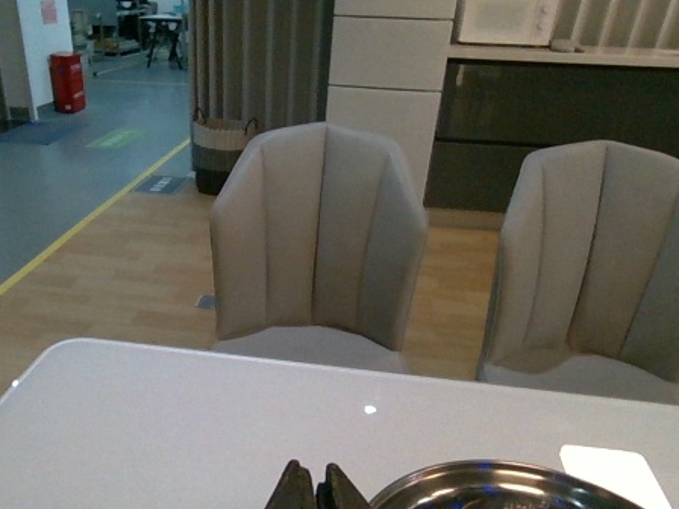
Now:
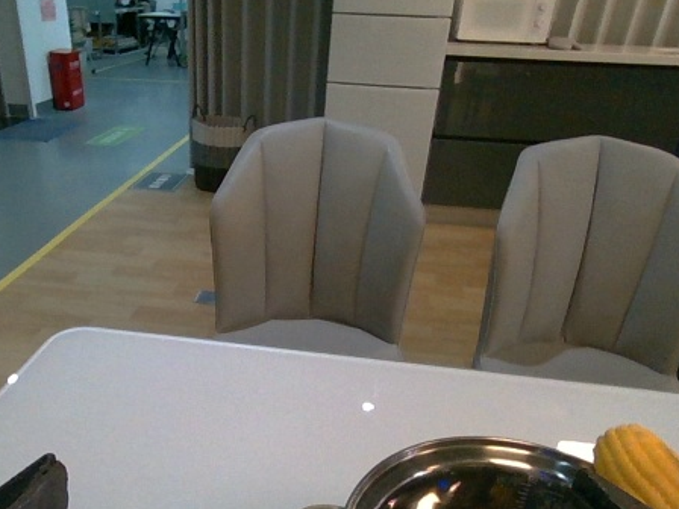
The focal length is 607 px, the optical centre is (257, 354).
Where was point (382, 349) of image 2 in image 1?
[385, 356]
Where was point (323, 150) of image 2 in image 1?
[324, 155]
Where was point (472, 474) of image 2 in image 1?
[481, 500]
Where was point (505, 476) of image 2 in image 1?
[516, 502]
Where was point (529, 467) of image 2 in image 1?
[542, 492]
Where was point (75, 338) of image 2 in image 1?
[72, 349]
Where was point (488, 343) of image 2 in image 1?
[493, 350]
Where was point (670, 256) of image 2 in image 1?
[677, 263]
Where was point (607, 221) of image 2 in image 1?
[612, 227]
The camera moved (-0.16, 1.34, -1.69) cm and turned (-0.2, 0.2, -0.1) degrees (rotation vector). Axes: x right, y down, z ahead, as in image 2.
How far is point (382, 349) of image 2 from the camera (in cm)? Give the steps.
In image 1: (385, 356)
Lens distortion: small
Corrected for the turn = (385, 356) rotated by (0.2, -0.2, 0.1) degrees = (383, 354)
Shift in y = 354 − 349 = 5 px, too small to triangulate
Depth ≈ 142.7 cm
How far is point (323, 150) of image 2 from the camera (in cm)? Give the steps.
In image 1: (324, 155)
Lens distortion: small
Corrected for the turn = (324, 155) rotated by (0.2, -0.2, 0.1) degrees = (322, 153)
Shift in y = 153 − 150 = 3 px, too small to triangulate
Depth ≈ 137.9 cm
